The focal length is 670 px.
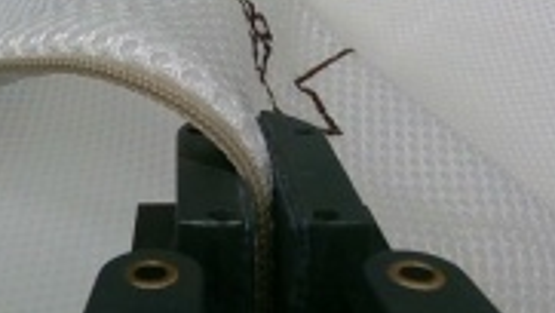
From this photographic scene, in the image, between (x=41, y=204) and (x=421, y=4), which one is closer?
(x=41, y=204)

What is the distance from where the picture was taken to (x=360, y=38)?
271 millimetres

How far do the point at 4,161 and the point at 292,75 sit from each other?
0.10 meters

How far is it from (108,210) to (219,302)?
130 millimetres

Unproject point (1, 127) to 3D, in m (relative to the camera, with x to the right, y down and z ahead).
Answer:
(-0.092, -0.010, 0.213)

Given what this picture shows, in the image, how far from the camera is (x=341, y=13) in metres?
0.28

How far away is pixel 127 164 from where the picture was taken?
21.5 cm

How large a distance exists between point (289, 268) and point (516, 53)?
21.5 cm

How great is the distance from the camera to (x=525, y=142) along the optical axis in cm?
24.0

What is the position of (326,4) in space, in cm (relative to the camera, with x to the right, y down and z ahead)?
(2.0, -6.4, 28.4)

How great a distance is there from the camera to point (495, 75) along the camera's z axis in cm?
26.2

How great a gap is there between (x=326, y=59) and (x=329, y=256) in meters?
0.16

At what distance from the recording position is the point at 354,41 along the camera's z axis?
0.882 ft

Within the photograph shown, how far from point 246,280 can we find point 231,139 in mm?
22

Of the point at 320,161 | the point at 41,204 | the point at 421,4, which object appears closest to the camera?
the point at 320,161

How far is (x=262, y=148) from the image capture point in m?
0.10

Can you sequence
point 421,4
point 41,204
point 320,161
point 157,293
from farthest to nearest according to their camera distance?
point 421,4 → point 41,204 → point 320,161 → point 157,293

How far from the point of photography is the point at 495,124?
0.24m

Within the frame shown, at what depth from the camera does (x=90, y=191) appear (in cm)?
20.7

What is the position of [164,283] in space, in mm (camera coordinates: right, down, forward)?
(-12, 14, 71)

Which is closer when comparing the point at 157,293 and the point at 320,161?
the point at 157,293

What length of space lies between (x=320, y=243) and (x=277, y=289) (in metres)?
0.01
